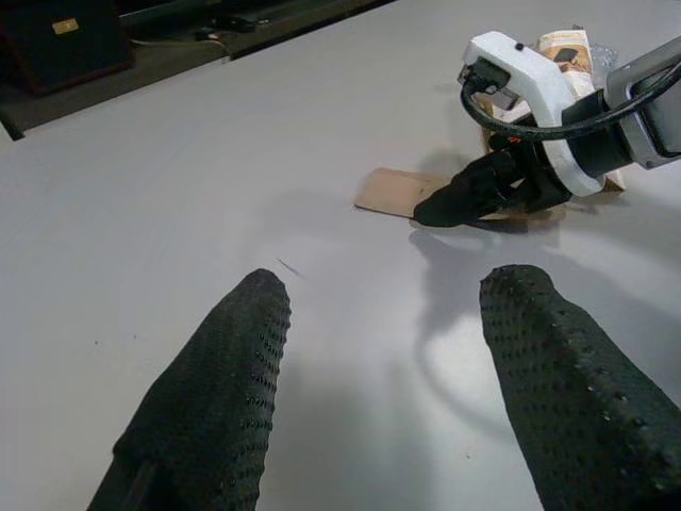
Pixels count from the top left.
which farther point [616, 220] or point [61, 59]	point [61, 59]
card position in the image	[400, 191]
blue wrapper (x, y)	not found
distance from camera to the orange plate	not visible
